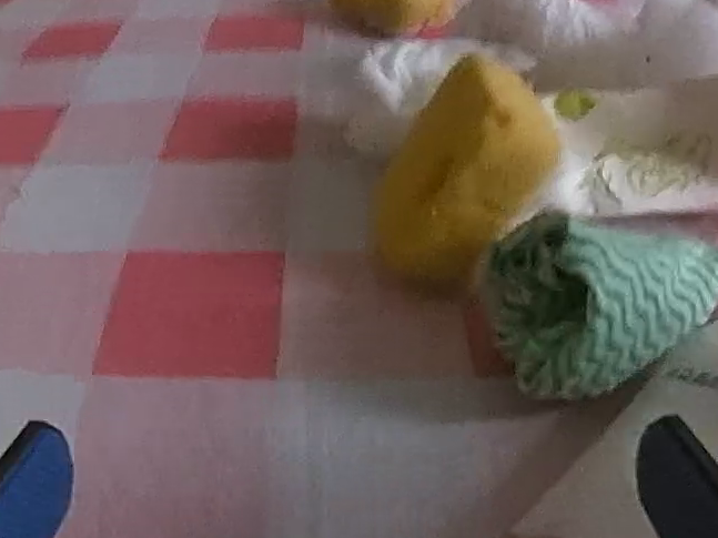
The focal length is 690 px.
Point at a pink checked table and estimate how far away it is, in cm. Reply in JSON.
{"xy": [182, 305], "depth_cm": 21.7}
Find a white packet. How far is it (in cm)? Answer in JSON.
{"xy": [603, 500], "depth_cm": 14.1}
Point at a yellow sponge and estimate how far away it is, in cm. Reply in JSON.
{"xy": [459, 172], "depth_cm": 19.3}
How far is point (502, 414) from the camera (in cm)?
18.7
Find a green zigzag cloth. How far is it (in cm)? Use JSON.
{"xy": [593, 316], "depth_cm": 15.8}
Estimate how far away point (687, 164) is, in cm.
23.3
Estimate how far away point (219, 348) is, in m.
0.203
